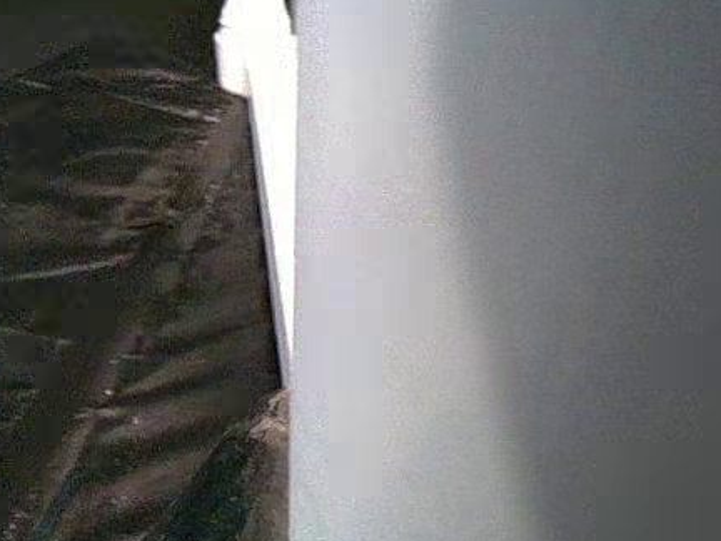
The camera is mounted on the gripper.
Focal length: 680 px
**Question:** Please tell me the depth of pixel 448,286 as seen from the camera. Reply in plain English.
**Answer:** Relative to the camera, pixel 448,286 sits at a depth of 5.0 cm.

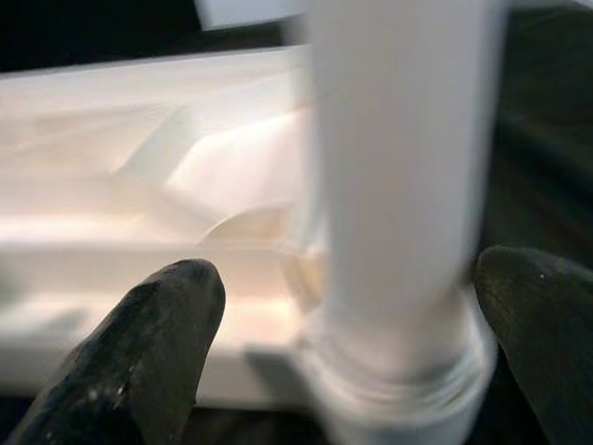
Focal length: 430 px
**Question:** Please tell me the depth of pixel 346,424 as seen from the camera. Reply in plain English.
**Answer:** Relative to the camera, pixel 346,424 sits at a depth of 12.6 cm.

